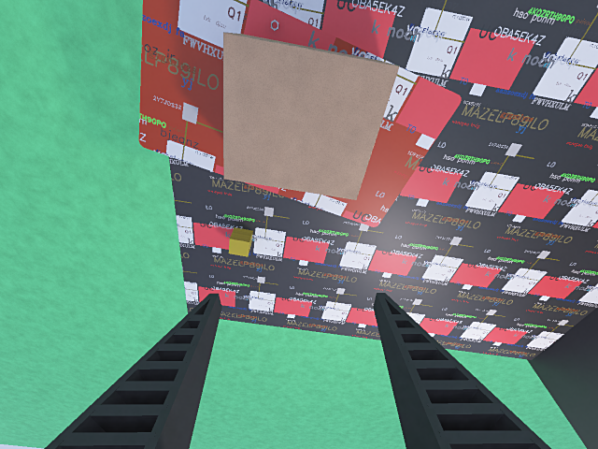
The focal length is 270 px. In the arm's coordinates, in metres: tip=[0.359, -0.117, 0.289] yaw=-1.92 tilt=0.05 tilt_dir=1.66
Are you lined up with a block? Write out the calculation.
Block: pixel (240, 241)
Where the gripper would land: (305, 147)
Error right in the image: about -0.116 m
Error up in the image: about -0.191 m
Image right, in the arm's axes = (cos(yaw), sin(yaw)) = (cos(-1.92), sin(-1.92)) = (-0.342, -0.940)
Image up, in the arm's axes = (-sin(yaw), cos(yaw)) = (0.940, -0.342)
Move = error right * image right + error up * image up = -0.116 * (-0.342, -0.940) + (-0.191) * (0.940, -0.342) = (-0.140, 0.174) m
Goal = tip + move = (0.359, -0.117) + (-0.140, 0.174) = (0.219, 0.057) m
Length of the move = sqrt((-0.140)^2 + 0.174^2) = 0.223 m
Lined up (within 0.02 m)? 0.223 >= 0.02, so no
